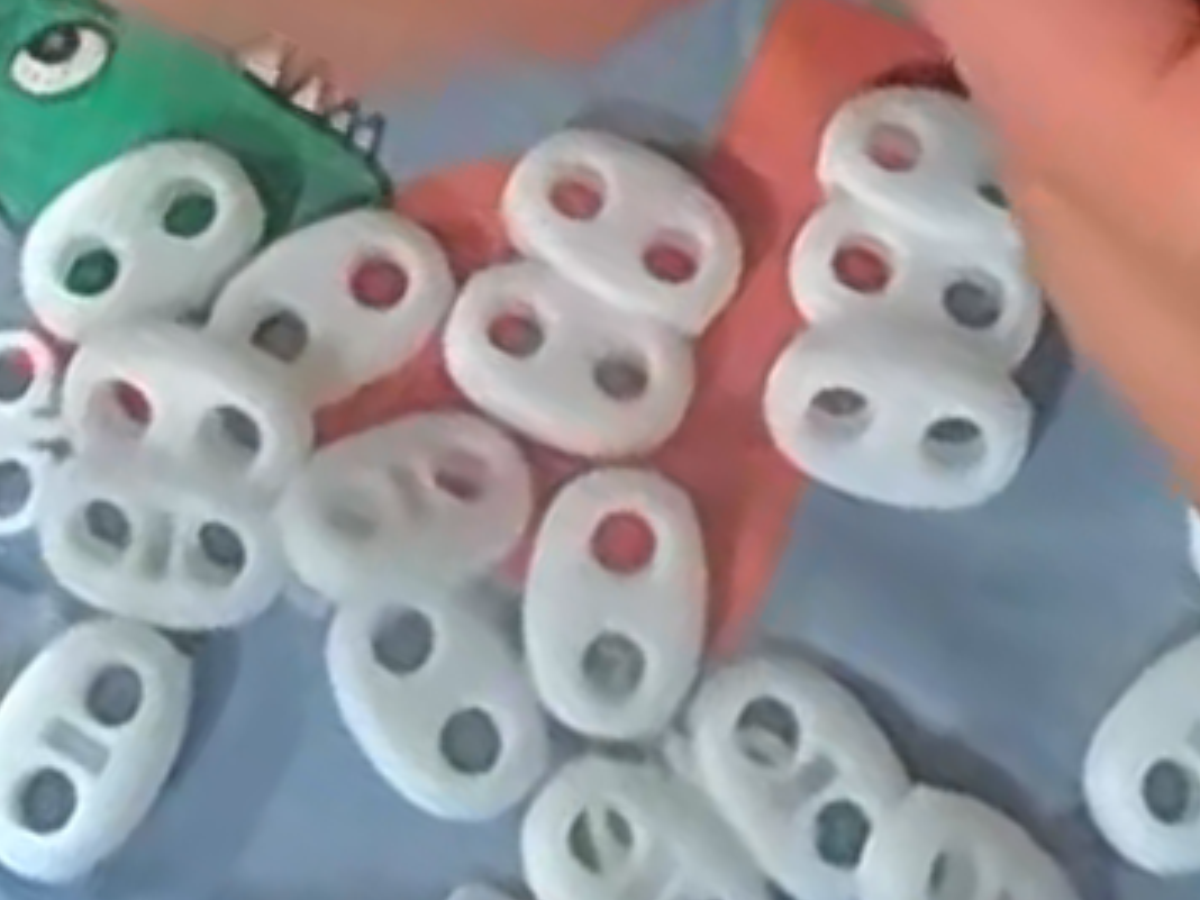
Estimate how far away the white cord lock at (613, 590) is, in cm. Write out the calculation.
Endpoints: (617, 469), (617, 745)
Real size ~ 2.3 cm
Apparent size = 745 - 469 = 276 px
Focal length ~ 2370 px
Distance from the camera = focal length * real size / apparent size = 2370 * 2.3 / 276 = 19.8 cm
